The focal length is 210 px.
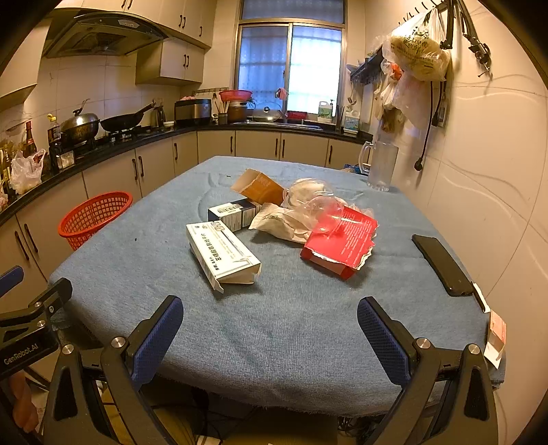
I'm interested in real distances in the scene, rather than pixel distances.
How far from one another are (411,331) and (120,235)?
42.9 centimetres

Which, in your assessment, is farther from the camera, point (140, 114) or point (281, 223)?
point (140, 114)

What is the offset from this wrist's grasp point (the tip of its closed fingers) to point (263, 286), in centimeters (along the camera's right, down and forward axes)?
(-0.8, 2.0, 9.8)

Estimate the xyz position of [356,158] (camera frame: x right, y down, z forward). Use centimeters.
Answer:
(66.4, -59.8, 143.8)

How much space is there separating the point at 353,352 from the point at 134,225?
0.37 meters

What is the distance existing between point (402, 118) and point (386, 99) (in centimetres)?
13.3

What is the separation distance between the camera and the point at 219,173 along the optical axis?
21.95 inches

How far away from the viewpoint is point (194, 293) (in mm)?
206

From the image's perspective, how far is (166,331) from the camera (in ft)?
0.27

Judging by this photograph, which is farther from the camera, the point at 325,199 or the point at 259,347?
the point at 325,199

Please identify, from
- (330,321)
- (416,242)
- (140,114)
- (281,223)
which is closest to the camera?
(330,321)

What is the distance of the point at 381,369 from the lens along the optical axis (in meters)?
0.14

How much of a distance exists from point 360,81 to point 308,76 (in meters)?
0.54

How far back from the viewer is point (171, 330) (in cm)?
8.6

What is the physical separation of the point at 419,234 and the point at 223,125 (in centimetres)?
161.7

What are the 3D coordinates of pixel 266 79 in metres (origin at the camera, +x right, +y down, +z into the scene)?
(-0.041, -1.653, 1.767)

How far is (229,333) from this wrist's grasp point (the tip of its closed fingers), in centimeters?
7.6

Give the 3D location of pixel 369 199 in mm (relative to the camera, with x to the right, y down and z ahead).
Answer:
(256, -96, 494)

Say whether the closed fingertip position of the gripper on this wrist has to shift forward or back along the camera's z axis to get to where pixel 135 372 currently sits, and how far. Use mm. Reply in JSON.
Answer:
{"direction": "back", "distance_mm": 78}

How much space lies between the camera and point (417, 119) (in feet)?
1.86

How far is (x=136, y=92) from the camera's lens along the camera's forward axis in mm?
1203

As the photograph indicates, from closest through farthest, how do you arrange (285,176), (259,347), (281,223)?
(259,347), (281,223), (285,176)

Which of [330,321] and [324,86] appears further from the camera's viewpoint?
[324,86]

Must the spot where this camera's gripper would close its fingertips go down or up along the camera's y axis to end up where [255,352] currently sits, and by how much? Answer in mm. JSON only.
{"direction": "down", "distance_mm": 63}

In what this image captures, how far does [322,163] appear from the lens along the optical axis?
151.7 centimetres

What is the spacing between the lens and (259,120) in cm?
189.2

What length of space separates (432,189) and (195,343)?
0.83 meters
